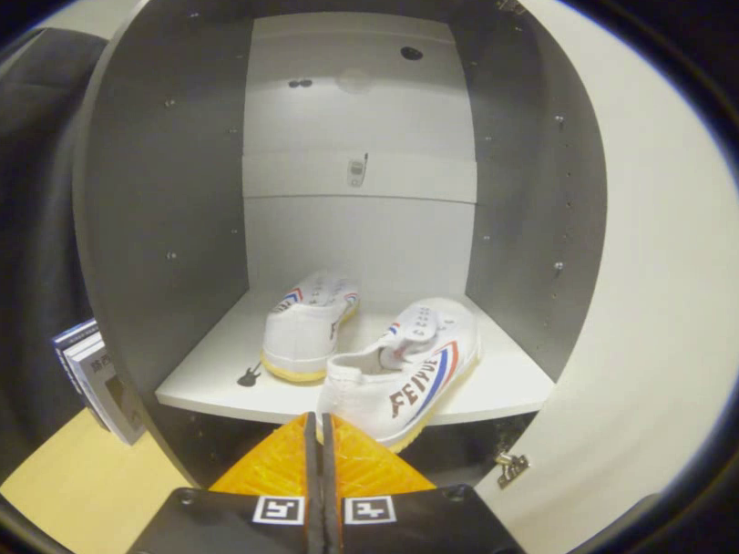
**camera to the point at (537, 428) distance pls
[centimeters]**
Roughly 19.8 cm

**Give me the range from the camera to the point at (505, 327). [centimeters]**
Roughly 32.7 cm

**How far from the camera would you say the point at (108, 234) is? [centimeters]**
Roughly 13.6 cm

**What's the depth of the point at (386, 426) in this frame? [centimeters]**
Roughly 14.3 cm

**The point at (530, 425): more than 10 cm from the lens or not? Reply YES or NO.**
YES

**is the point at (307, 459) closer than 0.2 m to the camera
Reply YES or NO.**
YES

